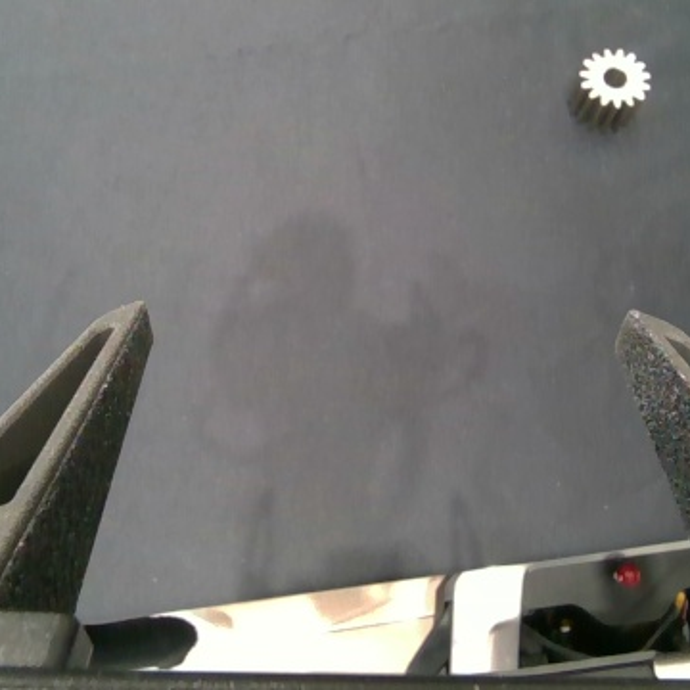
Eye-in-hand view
A grasp on the gear located at 612,85 requires a jaw opening of about 40 mm.
The gear located at 612,85 has a depth from the camera of 389 mm.
